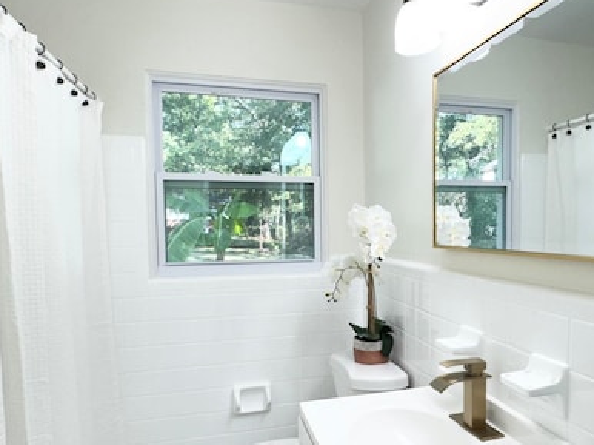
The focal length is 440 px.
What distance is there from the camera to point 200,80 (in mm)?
2205

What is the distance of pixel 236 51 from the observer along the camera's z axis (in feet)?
7.16

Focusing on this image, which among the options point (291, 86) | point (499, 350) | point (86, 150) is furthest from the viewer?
point (291, 86)

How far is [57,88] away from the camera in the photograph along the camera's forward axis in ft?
5.30

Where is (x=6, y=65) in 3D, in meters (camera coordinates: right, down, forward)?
(-0.71, -0.39, 1.24)

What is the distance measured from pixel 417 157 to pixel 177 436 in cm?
166

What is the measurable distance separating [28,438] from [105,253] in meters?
0.87

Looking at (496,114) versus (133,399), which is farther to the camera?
(133,399)

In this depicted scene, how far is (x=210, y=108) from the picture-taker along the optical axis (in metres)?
2.28

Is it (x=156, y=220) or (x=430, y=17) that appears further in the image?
(x=156, y=220)

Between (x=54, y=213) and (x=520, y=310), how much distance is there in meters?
1.40

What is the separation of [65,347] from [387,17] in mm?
1762

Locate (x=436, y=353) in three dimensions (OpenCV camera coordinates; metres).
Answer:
(0.48, 0.45, 1.42)

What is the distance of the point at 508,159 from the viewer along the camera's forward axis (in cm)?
108

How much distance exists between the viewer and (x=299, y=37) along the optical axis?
222 cm

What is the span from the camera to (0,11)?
1224 mm

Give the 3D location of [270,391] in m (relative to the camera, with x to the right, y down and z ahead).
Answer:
(-0.12, 0.83, 2.12)

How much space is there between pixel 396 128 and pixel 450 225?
620 mm

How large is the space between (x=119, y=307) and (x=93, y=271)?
0.91 feet

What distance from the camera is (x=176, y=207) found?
2.25 metres

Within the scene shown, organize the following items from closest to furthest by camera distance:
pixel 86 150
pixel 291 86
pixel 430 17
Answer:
pixel 430 17, pixel 86 150, pixel 291 86

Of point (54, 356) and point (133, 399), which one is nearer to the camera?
point (54, 356)

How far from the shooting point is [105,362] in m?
1.91
